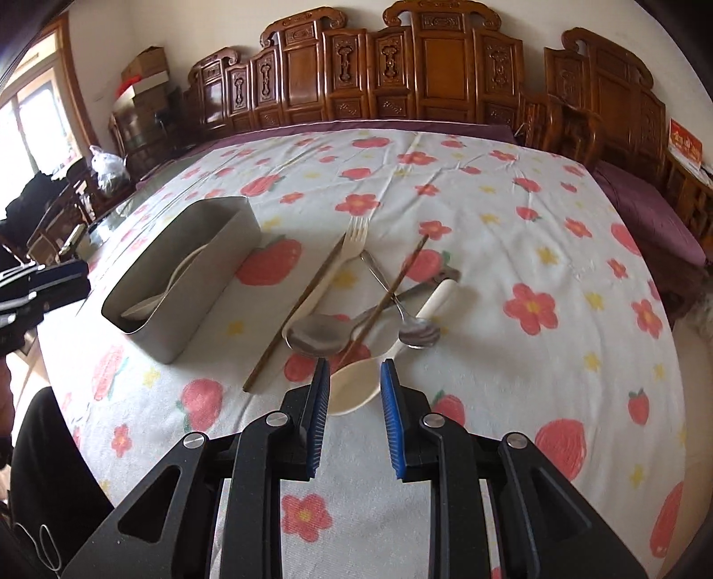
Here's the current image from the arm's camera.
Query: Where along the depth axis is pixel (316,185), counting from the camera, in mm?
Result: The distance between the lens and pixel (316,185) is 400 millimeters.
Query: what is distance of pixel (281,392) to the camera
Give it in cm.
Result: The distance between the lens and pixel (281,392) is 19.2 centimeters.
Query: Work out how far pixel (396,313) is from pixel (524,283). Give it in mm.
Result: The distance separating pixel (396,313) and pixel (524,283) is roughly 130 millimeters.
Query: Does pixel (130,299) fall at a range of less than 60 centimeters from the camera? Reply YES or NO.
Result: YES
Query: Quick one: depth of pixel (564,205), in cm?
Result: In this image, the depth of pixel (564,205) is roughly 30.3 centimeters.
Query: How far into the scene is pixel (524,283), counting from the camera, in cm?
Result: In camera coordinates, pixel (524,283) has a depth of 22.5 centimeters.
